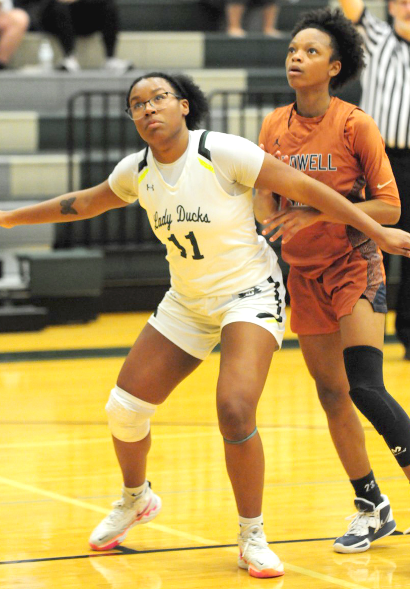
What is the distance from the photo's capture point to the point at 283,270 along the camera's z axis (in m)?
17.1

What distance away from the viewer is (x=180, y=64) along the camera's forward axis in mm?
21594

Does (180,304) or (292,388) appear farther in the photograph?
(292,388)

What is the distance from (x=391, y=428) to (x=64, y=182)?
1231cm

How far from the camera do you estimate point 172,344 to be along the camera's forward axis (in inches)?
273

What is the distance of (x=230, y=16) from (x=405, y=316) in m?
9.15

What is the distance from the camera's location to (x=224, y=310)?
6820mm

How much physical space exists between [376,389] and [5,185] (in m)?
12.1

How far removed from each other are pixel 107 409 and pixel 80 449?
9.09 ft

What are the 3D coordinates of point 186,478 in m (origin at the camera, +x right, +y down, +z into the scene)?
(-0.07, 0.73, 8.77)

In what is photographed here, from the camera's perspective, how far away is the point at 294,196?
259 inches

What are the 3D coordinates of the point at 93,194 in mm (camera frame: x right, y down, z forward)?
(-371, -334, 7364)

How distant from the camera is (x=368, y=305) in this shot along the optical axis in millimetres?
6788

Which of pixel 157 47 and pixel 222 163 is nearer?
pixel 222 163

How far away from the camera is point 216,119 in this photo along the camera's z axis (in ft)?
63.6

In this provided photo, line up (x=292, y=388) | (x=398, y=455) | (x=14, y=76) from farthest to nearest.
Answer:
(x=14, y=76) > (x=292, y=388) > (x=398, y=455)

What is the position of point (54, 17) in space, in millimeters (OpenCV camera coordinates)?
(-1395, -2558, 20376)

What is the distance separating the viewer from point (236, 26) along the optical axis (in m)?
22.0

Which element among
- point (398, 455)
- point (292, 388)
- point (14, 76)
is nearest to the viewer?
point (398, 455)

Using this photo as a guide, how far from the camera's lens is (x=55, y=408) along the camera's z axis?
1127 cm

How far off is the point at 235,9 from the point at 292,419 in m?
11.7

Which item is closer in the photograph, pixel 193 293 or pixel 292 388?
pixel 193 293

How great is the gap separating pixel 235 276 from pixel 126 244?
35.7 feet
